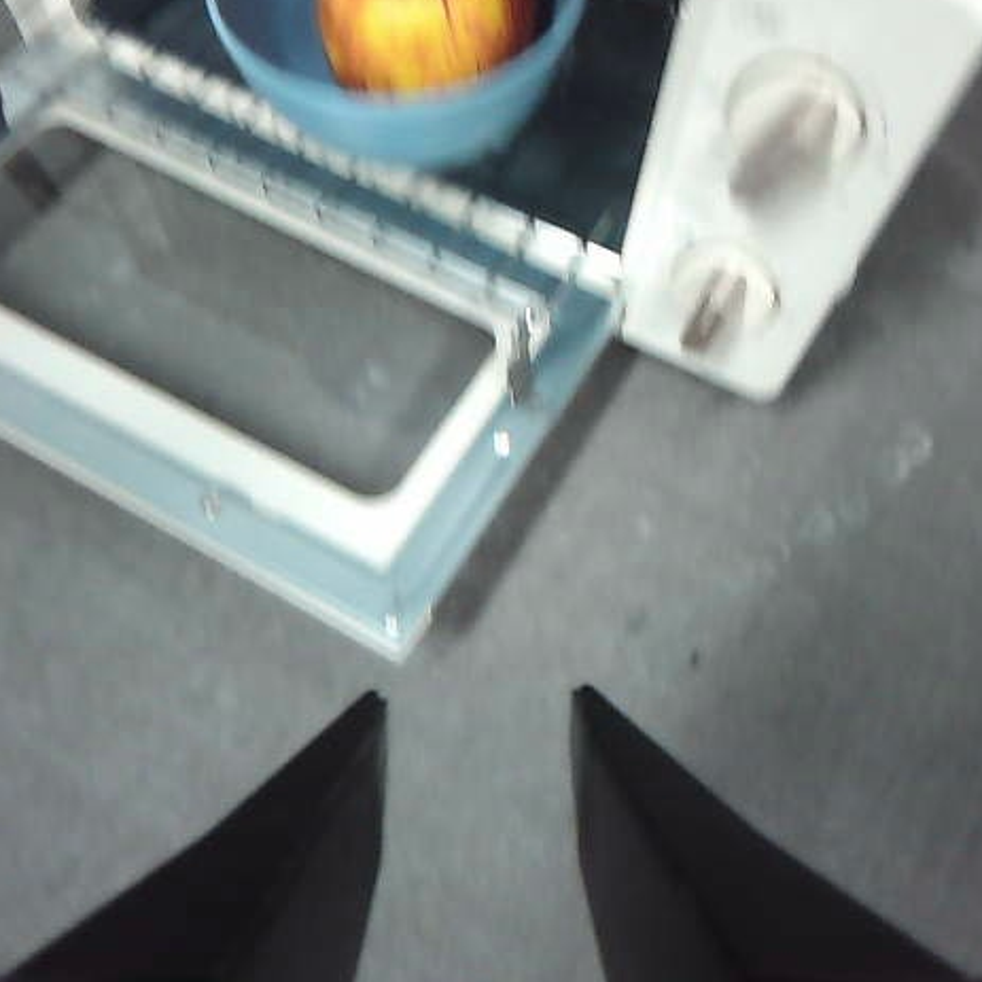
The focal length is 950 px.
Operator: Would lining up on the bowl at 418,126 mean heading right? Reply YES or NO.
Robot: NO
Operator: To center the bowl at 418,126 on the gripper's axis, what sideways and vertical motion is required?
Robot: The gripper should go 2 cm to the left and 7 cm up.
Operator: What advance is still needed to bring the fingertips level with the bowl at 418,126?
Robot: Estimated 21 cm.
